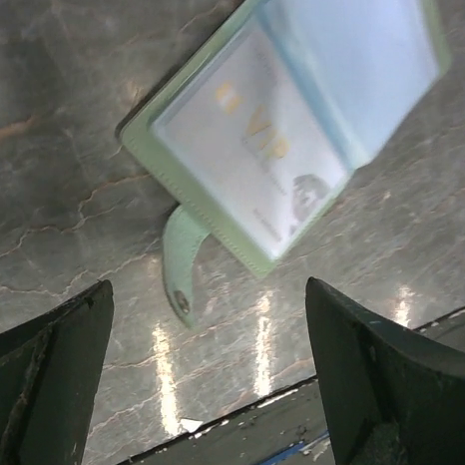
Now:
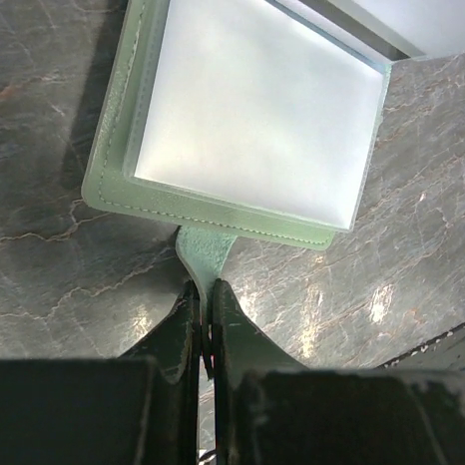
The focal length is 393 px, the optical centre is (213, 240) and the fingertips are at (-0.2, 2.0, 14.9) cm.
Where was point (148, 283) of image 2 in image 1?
[142, 269]
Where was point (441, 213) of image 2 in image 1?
[408, 209]
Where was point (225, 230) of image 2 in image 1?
[203, 223]
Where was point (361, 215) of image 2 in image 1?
[330, 211]
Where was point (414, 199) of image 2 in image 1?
[379, 197]
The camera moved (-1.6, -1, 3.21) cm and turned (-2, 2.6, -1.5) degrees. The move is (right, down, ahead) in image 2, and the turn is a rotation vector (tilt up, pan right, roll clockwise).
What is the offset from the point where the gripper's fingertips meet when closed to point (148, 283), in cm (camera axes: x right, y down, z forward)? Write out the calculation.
Match in image 1: (142, 269)
Lens distortion: small
With the camera's turn undone = (142, 269) rotated by (2, -2.6, 1.5) degrees = (123, 253)
Shift in y = 253 - 283 = -30 px
Pixels from centre = 253 - 240 = 13 px
Depth = (focal length × move down - pixels from centre × move ahead) / shift = (393 × (-1) - 13 × 3.21) / (-30) = (-393 - 41.73) / (-30) = -434.73 / (-30) = 14.5 cm
Right of the camera = (x - centre x) × depth / focal length = (148 - 213) × 14.5 / 393 = -2.4 cm
Down from the camera = (y - centre y) × depth / focal length = (283 - 240) × 14.5 / 393 = 1.6 cm
From the fingertips = (right, down, depth) - fingertips = (-2.4, 1.6, 14.5) - (-0.2, 2.0, 14.9) = (-2.2, -0.4, -0.4) cm
Between the fingers? maybe
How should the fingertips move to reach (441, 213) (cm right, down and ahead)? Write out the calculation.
Match in image 1: (408, 209)
Lens distortion: small
With the camera's turn undone = (408, 209) rotated by (2, -2.6, 1.5) degrees = (388, 201)
Shift in x = 388 - 441 = -53 px
Pixels from centre = 388 - 213 = 175 px
Depth = (focal length × move right - pixels from centre × move ahead) / shift = (393 × (-1.6) - 175 × 3.21) / (-53) = (-628.8 - 561.75) / (-53) = -1190.55 / (-53) = 22.5 cm
Right of the camera ≈ 13.2 cm
Down from the camera ≈ -1.6 cm
From the fingertips = (right, down, depth) - fingertips = (13.2, -1.6, 22.5) - (-0.2, 2.0, 14.9) = (13.4, -3.6, 7.6) cm
Between the fingers? no
